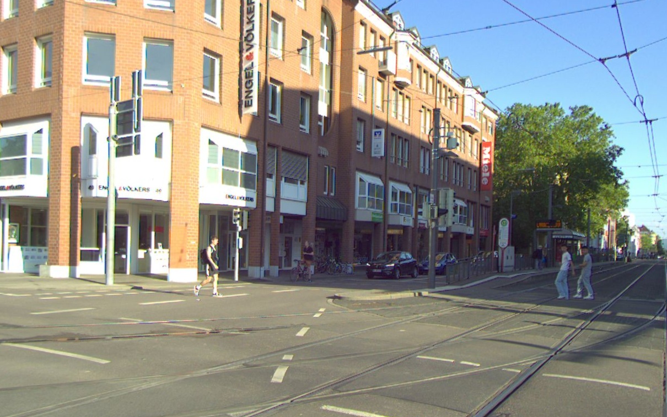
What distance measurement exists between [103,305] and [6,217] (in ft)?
51.4

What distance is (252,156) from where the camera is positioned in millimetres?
25964

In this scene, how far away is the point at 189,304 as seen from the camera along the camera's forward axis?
12244 millimetres

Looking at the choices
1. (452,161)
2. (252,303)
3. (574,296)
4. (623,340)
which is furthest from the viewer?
(452,161)

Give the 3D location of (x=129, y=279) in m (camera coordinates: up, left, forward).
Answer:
(-2.56, 7.69, 19.65)

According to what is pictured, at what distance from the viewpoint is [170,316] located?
32.7 ft

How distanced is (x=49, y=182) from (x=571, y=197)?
6229 cm

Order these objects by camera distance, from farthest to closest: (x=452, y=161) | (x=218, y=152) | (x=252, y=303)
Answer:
(x=452, y=161) > (x=218, y=152) > (x=252, y=303)

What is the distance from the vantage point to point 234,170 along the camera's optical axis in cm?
2486

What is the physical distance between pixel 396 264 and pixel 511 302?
15.3 meters

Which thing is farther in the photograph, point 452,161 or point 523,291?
point 452,161

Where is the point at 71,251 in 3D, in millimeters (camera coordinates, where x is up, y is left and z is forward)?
(-1675, 10670, 21058)

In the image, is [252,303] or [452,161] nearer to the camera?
[252,303]

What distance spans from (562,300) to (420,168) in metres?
31.6

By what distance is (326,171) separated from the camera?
35113 mm

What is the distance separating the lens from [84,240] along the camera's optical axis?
85.8ft

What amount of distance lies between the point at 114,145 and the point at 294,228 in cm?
1777

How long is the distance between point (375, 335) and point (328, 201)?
25.6 meters

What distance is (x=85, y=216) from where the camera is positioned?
26.2 m

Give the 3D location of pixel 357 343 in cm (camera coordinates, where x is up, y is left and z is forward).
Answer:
(-191, -34, 796)

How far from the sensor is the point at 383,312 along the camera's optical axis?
38.6 ft

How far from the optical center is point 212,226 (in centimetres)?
2883

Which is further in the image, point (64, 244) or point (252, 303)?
point (64, 244)
